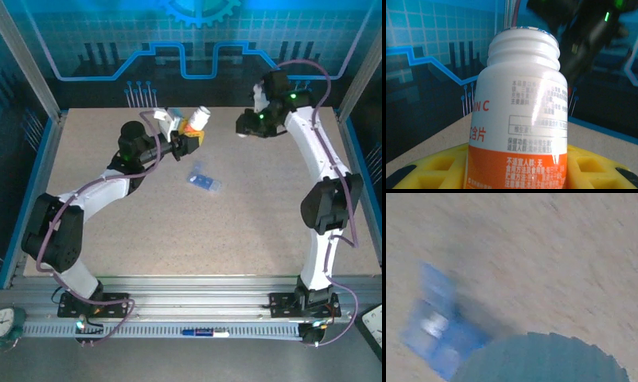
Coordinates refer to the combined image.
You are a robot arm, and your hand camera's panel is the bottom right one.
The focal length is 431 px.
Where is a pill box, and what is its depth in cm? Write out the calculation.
Position in the image: (438, 328)
Endpoints: (409, 348), (456, 302)
Span in pixels = sqrt((456 - 409)^2 + (348 - 302)^2) = 66 px
Actual span: about 5.0 cm
Distance = focal length * actual span / span in pixels = 431 * 5.0 / 66 = 32.7 cm
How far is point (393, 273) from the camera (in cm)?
34.7
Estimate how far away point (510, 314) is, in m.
0.310
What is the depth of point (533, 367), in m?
0.076
